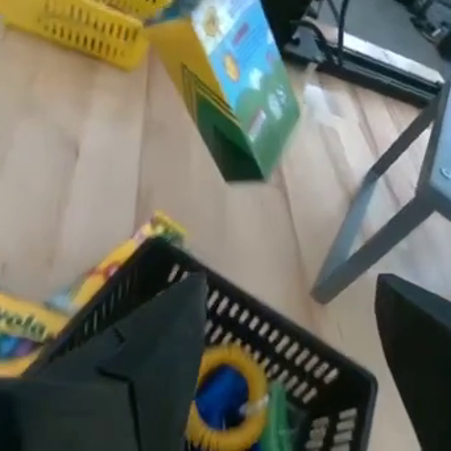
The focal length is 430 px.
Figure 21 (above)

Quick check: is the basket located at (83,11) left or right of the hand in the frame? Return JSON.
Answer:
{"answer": "left"}
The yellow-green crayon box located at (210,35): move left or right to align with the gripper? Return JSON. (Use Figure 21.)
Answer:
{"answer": "right"}
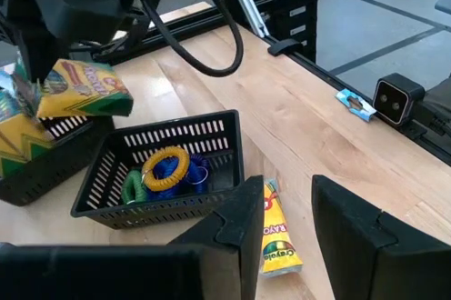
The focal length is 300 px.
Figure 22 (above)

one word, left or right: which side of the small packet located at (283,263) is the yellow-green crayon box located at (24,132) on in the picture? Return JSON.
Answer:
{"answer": "left"}
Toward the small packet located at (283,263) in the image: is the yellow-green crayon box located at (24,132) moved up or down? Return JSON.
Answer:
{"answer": "down"}
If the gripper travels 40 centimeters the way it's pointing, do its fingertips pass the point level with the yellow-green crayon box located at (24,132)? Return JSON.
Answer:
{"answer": true}
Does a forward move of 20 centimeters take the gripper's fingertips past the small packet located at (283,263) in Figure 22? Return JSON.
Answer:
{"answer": true}
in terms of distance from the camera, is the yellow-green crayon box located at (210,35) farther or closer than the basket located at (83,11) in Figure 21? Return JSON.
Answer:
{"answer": "closer"}
